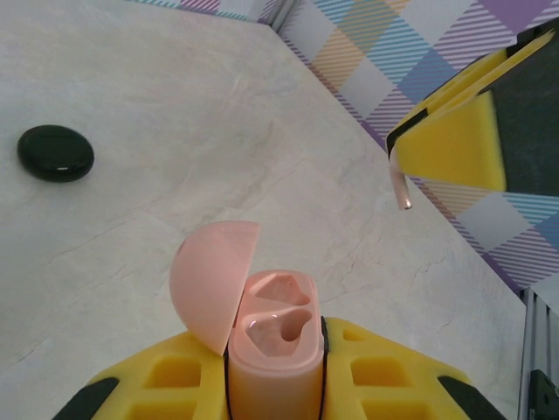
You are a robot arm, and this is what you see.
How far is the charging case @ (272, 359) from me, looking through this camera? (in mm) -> 65 millimetres
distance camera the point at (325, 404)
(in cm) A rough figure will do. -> 7 centimetres
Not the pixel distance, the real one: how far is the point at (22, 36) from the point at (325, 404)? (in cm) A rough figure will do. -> 41 centimetres
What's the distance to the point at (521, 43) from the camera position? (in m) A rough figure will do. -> 0.14 metres
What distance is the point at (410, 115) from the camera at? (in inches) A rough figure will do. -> 6 inches
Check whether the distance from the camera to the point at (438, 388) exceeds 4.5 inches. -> No
